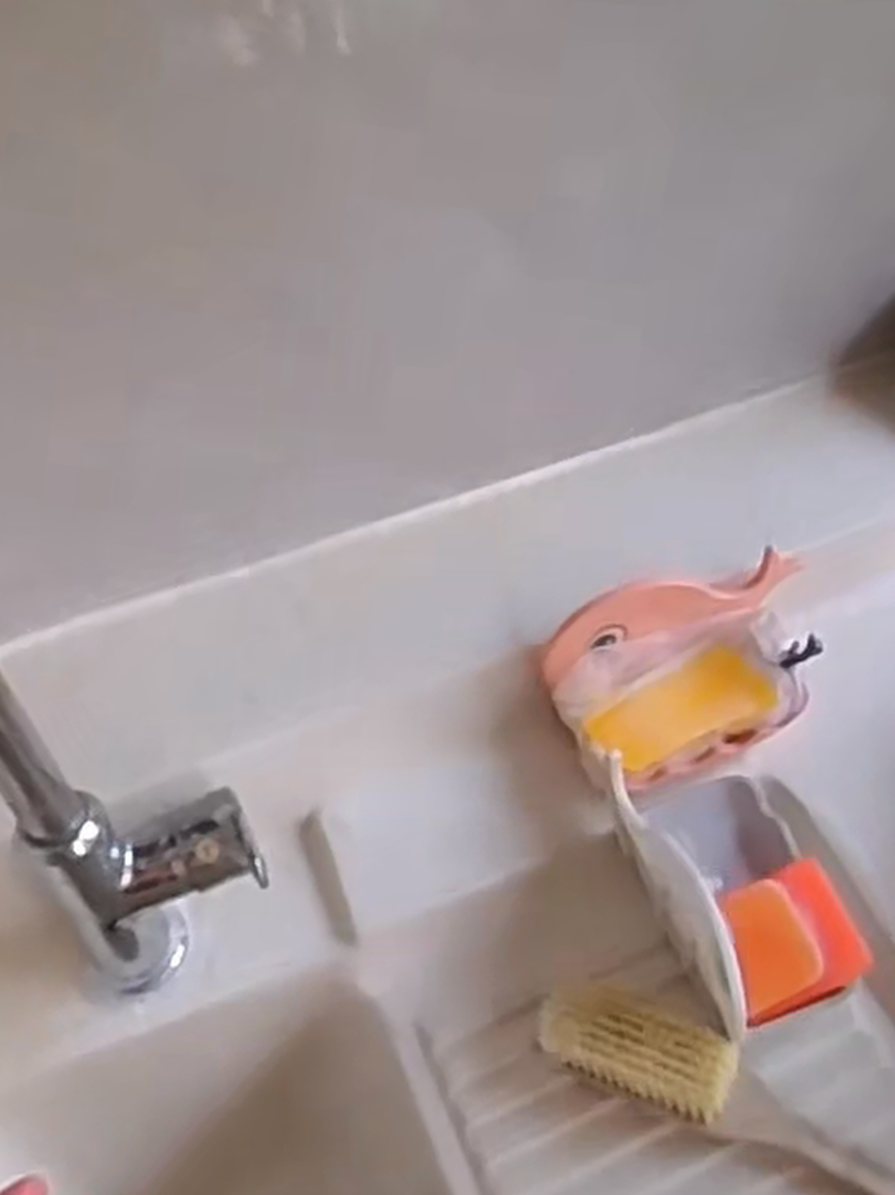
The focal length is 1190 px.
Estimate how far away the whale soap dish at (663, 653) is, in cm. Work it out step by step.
Opposite edges: (561, 723), (821, 641)
Actual span ≈ 14.8 cm
Apparent span = √((821 − 561)² + (723 − 641)²) = 273 px
Depth = focal length × actual span / apparent span = 1190 × 14.8 / 273 = 64.5 cm
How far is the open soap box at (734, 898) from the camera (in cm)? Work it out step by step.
Opposite edges: (610, 757), (764, 1025)
Actual span ≈ 15.1 cm
Apparent span = √((764 − 610)² + (1025 − 757)²) = 309 px
Depth = focal length × actual span / apparent span = 1190 × 15.1 / 309 = 58.2 cm
